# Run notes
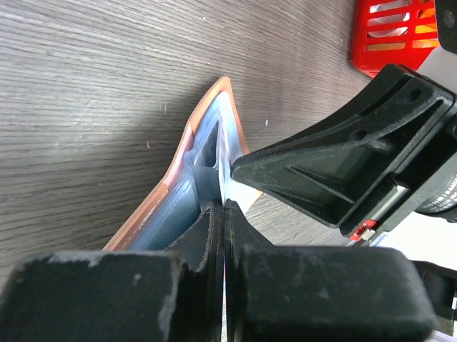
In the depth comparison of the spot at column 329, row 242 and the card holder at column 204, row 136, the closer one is the card holder at column 204, row 136.
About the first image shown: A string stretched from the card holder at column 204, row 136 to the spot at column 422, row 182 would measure 12.3 cm.
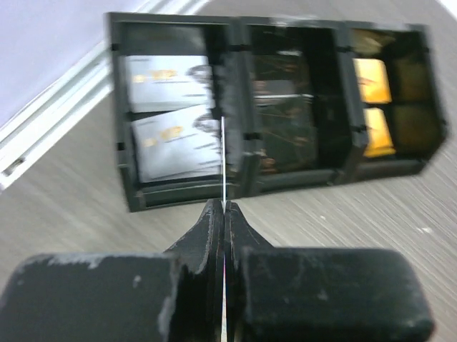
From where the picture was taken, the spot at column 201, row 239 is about 9.0 cm away.
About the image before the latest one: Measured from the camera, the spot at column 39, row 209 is 11.9 cm away.
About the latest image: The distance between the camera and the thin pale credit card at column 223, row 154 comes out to 31.0 cm.
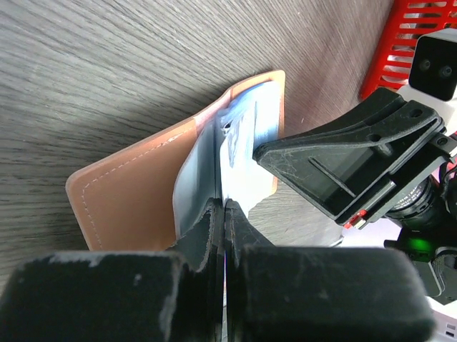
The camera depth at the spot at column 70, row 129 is 10.0 cm.
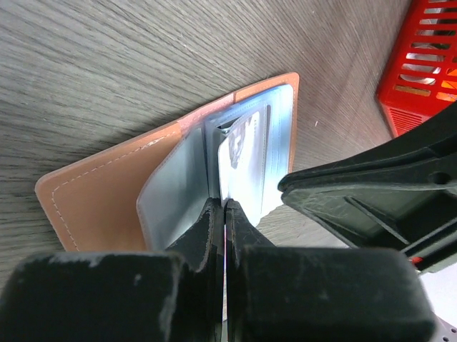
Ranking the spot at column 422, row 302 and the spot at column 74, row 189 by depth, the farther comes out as the spot at column 74, row 189.
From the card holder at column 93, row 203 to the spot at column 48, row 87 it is 4.2 cm.
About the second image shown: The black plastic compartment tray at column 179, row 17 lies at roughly 25.9 cm from the camera.
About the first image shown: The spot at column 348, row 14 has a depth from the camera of 32.5 cm.
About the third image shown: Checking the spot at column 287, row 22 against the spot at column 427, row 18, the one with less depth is the spot at column 287, row 22.
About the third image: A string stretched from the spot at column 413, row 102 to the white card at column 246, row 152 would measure 12.5 cm.
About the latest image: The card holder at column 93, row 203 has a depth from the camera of 10.4 cm.
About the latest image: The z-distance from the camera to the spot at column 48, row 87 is 8.4 cm.
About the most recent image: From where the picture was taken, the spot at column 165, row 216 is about 12.7 cm away.
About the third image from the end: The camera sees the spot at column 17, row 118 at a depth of 29.3 cm.
